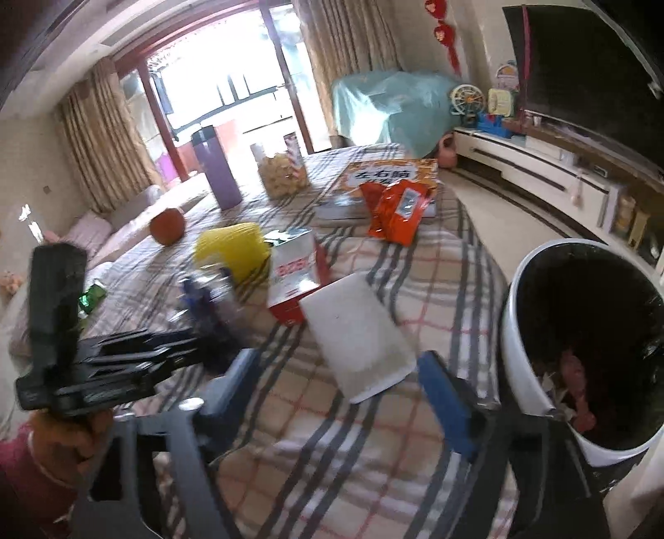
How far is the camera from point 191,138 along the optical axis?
0.412 meters

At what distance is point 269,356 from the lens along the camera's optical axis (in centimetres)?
19.8

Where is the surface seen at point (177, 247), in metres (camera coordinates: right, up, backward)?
(-0.323, 0.076, -0.442)

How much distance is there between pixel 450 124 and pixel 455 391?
74.67 inches

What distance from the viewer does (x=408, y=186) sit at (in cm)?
24.0

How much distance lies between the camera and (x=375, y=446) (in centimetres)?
12.8

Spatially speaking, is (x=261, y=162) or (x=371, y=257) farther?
(x=261, y=162)

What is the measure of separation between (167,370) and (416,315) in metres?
0.174

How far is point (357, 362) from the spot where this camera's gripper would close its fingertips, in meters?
0.027

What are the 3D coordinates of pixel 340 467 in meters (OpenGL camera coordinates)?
(0.002, -0.107, -0.122)

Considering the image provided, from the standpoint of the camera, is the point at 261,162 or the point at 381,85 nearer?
the point at 261,162

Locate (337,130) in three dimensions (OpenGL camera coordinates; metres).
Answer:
(0.001, 1.450, -2.092)

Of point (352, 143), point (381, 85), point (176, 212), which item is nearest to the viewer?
point (176, 212)

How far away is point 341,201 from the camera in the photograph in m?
0.319

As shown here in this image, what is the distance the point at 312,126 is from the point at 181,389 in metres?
2.650

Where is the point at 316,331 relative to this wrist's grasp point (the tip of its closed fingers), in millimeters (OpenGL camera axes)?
(-15, 6, -37)

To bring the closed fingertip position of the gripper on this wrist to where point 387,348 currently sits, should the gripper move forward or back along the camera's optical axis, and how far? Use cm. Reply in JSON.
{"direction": "forward", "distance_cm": 2.3}

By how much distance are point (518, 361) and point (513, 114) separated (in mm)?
1659

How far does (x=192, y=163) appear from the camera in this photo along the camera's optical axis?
111.75 inches

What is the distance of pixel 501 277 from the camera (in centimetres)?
20.7

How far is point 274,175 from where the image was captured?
43.5cm

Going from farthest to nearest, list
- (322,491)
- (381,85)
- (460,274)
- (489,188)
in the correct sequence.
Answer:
1. (381,85)
2. (489,188)
3. (460,274)
4. (322,491)

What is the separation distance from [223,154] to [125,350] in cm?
45.4

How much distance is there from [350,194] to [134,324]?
14.50 inches

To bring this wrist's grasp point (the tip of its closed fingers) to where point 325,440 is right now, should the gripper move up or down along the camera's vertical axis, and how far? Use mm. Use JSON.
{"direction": "down", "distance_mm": 57}

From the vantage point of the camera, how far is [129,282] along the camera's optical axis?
0.396 meters

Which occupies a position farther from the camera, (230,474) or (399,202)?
(399,202)
